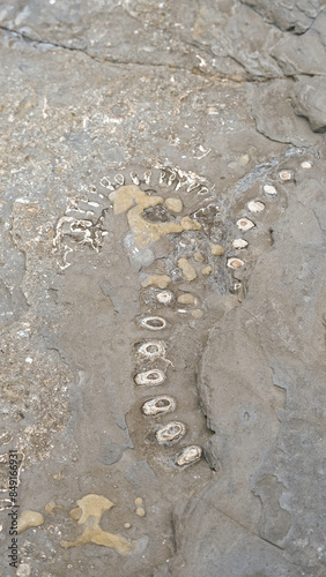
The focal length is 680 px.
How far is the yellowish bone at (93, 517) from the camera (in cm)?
191.1
